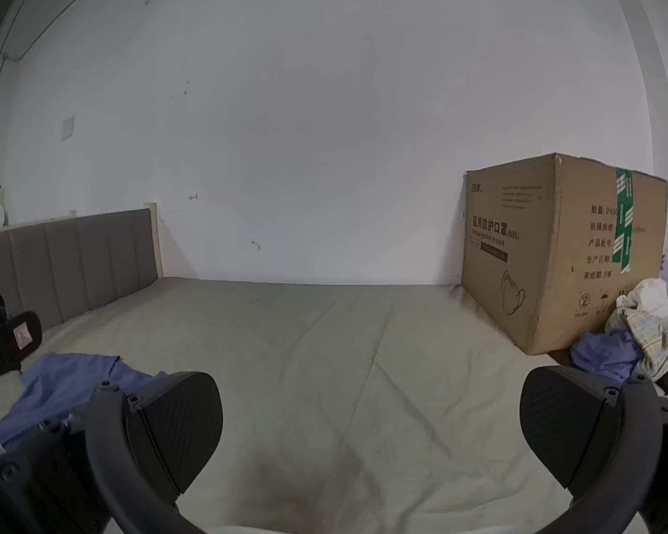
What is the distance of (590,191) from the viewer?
0.42 meters

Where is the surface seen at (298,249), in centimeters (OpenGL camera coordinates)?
(-15.8, 7.6, -119.6)

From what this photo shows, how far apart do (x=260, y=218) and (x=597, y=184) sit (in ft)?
4.05

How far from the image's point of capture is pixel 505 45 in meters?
0.80

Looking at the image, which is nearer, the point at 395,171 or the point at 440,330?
the point at 440,330

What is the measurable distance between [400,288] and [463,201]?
470mm

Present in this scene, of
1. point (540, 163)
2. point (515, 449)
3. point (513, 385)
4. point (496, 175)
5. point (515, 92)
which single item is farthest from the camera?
point (515, 92)

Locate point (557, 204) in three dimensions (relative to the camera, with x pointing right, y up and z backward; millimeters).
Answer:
(491, 129, -444)

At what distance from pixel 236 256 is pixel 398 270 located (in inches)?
29.78

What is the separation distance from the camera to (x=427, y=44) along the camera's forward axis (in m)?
0.88

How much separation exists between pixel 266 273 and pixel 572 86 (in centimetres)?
183.6

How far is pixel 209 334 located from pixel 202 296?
14.08 inches

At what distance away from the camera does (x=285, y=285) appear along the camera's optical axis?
1.19 meters

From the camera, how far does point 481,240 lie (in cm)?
89.2

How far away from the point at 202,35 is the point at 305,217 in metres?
1.17

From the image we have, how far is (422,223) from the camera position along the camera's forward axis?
1.10 metres

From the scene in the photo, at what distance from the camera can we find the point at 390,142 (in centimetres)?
102.9

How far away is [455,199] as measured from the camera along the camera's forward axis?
3.455 feet

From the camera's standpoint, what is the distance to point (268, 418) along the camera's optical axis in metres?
0.44

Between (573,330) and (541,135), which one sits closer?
(573,330)

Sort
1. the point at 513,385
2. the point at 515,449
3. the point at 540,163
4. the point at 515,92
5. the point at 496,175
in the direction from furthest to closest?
the point at 515,92, the point at 496,175, the point at 540,163, the point at 513,385, the point at 515,449

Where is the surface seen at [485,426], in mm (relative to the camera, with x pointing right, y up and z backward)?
(249, -288, -371)

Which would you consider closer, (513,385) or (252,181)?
(513,385)
